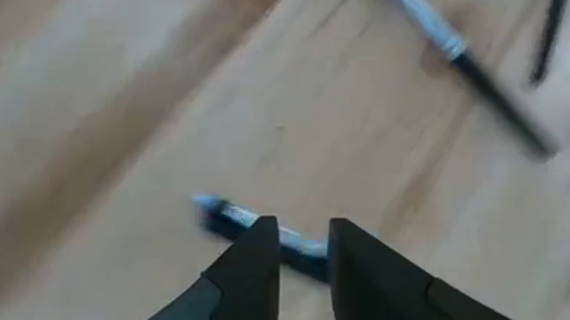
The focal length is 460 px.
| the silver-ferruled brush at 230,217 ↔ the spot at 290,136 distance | 0.035m |
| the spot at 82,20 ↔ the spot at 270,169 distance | 0.073m |
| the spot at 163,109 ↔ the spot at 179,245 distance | 0.042m |
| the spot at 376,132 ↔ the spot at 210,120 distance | 0.069m |
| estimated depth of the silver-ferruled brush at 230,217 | 0.150m |
